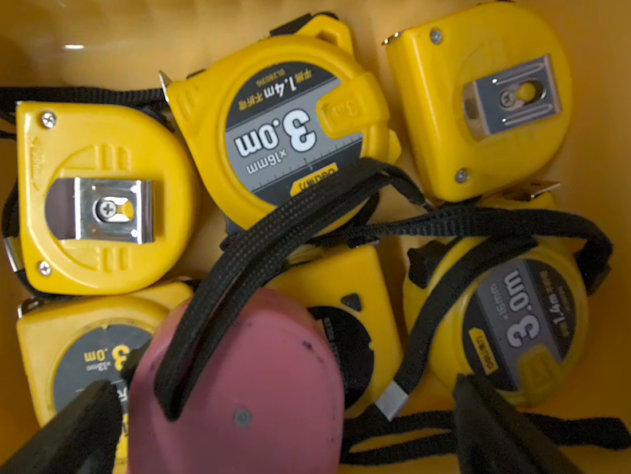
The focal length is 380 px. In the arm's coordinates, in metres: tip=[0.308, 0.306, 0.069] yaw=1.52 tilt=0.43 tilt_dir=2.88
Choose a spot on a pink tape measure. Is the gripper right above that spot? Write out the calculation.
Pink tape measure: at (236, 418)
Going straight down, the gripper lands at: (282, 388)
Offset right in the image ≈ -0.013 m
Offset up in the image ≈ -0.008 m
Image right, in the arm's axes = (cos(yaw), sin(yaw)) = (cos(1.52), sin(1.52)) = (0.051, 0.999)
Image up, in the arm's axes = (-sin(yaw), cos(yaw)) = (-0.999, 0.051)
Move = offset right × image right + offset up × image up = -0.013 × (0.051, 0.999) + (-0.008) × (-0.999, 0.051) = (0.007, -0.013) m
New position = tip + move = (0.308, 0.306) + (0.007, -0.013) = (0.315, 0.293) m
Length of the move = √(0.007² + (-0.013)²) = 0.015 m
Lined up (within 0.02 m)? 0.015 < 0.02, so yes
